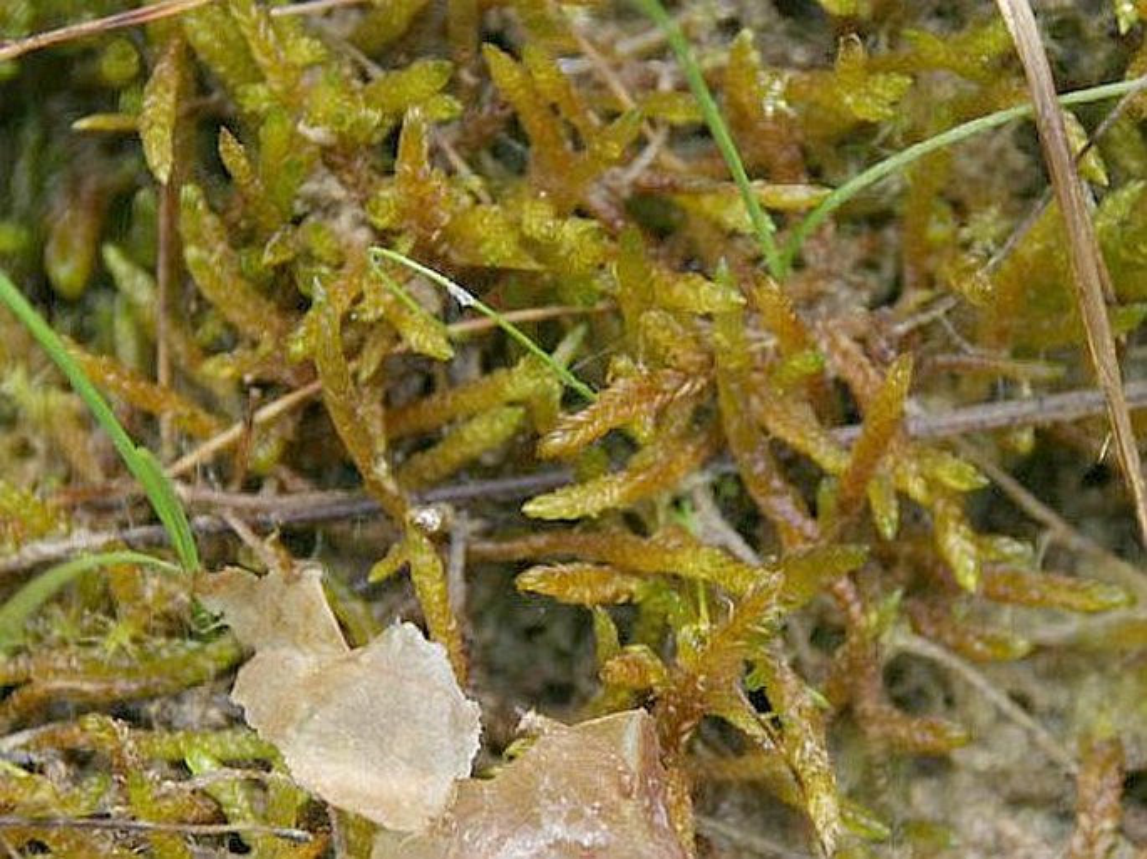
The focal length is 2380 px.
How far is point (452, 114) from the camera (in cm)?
12.2
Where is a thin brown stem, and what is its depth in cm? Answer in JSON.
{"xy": [318, 387], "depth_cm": 12.3}
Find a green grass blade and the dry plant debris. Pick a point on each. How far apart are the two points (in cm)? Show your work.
Green grass blade: pixel (493, 315), depth ≈ 11.6 cm
Dry plant debris: pixel (347, 702), depth ≈ 11.2 cm
Gap across the image ≈ 2.0 cm
Depth gap = 11.6 − 11.2 = 0.4 cm
Distance = √(gap across the image² + depth gap²) = √(2.0² + 0.4²) = 2.0 cm
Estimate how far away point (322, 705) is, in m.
0.11
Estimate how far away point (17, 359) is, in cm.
12.5
